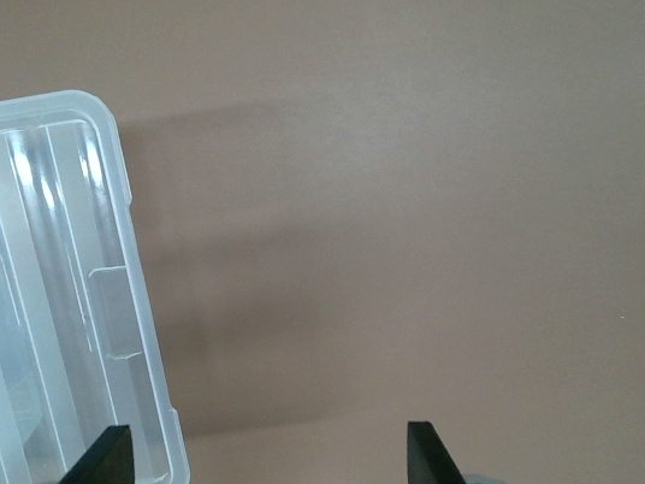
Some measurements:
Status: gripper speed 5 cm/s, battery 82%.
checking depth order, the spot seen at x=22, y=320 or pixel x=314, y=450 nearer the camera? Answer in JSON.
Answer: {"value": "spot seen at x=22, y=320"}
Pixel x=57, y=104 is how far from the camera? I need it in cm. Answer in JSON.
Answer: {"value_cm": 38.1}
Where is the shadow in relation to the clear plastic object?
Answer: The shadow is just to the right of the clear plastic object.
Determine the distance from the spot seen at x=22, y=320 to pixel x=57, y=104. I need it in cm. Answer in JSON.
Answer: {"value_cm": 20.1}
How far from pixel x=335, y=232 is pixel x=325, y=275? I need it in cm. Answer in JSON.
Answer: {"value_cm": 5.5}
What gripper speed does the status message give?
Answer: 5 cm/s
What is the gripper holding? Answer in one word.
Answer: Nothing
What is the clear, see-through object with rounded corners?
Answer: A plastic container
